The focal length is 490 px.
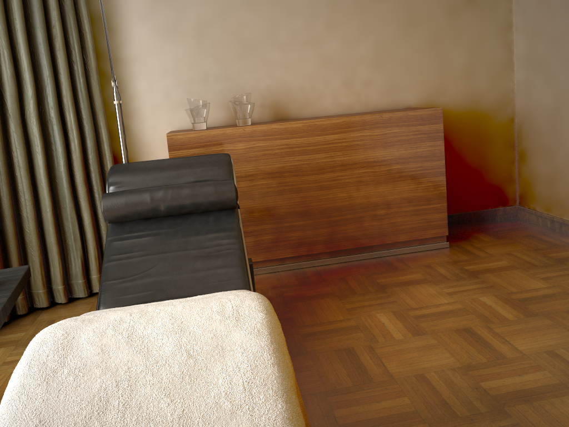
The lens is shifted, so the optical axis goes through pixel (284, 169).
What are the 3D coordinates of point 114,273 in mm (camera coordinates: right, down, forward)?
(-660, 405, 1903)

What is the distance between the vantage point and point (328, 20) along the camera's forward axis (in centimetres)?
328

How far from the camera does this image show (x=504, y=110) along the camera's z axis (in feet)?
11.7

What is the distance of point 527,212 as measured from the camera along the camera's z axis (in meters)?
3.57

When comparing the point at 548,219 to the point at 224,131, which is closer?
the point at 224,131

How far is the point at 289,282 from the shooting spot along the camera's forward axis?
2.80 metres

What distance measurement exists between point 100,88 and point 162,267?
1.44m

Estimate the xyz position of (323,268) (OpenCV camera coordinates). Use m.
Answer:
(0.23, 0.60, 2.97)

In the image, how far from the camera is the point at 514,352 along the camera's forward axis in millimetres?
1868

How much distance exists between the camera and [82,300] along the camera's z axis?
9.21ft

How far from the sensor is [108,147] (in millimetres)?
2928

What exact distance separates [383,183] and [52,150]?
1926mm

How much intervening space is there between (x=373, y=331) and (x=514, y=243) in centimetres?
147

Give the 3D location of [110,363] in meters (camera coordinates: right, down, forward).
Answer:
(-0.38, 0.43, 1.08)

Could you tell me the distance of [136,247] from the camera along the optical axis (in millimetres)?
2015

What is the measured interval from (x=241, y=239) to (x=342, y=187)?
1068 millimetres

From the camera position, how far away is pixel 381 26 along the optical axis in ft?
11.0

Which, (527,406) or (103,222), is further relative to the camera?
(103,222)

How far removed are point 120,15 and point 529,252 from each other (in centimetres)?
289

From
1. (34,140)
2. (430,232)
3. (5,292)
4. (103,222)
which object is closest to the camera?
(5,292)

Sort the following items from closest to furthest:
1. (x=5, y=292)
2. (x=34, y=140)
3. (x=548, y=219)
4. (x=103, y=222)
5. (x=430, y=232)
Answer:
(x=5, y=292) < (x=34, y=140) < (x=103, y=222) < (x=430, y=232) < (x=548, y=219)

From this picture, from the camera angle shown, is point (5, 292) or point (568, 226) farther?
point (568, 226)

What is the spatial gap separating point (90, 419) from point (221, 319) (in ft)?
1.14
